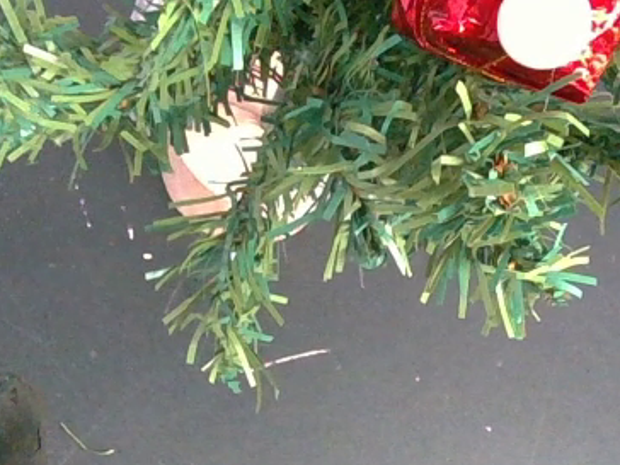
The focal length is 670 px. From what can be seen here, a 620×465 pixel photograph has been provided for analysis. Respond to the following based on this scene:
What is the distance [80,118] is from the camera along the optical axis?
0.157 meters

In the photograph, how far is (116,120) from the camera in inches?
6.75

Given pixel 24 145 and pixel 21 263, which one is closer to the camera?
pixel 24 145

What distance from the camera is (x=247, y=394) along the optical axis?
33.6 cm

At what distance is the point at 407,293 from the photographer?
376mm

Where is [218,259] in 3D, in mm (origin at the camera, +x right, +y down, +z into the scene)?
(-25, 7, 190)

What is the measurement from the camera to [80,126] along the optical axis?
16.6cm

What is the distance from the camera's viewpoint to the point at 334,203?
0.146m

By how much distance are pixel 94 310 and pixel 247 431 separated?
93 mm

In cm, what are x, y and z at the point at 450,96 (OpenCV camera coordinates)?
(3.0, -2.9, 13.8)

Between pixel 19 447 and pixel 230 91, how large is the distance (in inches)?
5.04

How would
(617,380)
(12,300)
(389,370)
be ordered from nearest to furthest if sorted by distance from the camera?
(12,300) → (389,370) → (617,380)

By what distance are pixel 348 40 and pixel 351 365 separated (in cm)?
22.9

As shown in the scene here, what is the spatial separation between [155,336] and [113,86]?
18.5cm

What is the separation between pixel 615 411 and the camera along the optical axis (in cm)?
38.6

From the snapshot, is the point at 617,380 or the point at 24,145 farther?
the point at 617,380

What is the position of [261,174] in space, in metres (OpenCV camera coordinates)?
(-0.013, -0.016, 0.187)

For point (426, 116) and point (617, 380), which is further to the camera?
point (617, 380)

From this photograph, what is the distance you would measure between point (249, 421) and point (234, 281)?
0.167 meters

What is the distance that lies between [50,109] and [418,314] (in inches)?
10.14

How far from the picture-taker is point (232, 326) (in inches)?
7.43

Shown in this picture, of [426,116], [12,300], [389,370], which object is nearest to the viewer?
[426,116]

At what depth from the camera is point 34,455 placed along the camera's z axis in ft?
0.324
